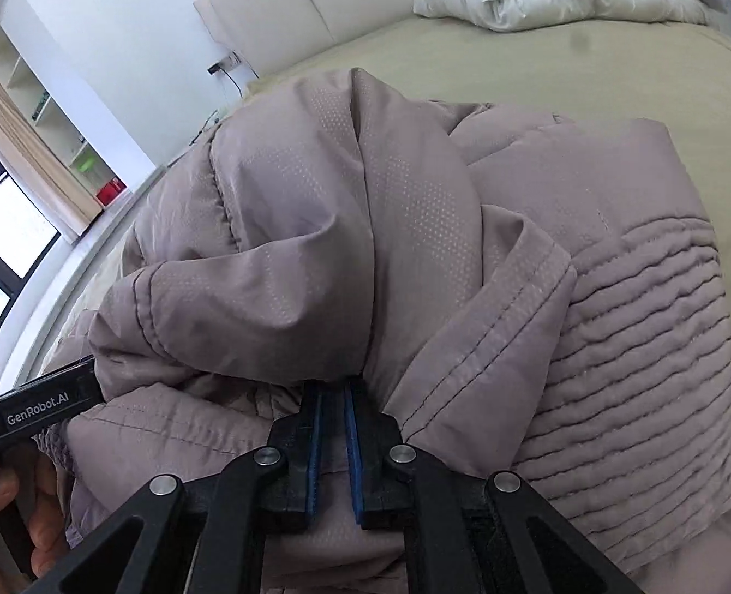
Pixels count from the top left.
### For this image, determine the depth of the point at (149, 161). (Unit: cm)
approx. 165.1 cm

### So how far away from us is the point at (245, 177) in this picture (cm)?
approx. 12.2 cm

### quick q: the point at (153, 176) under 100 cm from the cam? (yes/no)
no

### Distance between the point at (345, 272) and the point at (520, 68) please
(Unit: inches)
approx. 20.3 in

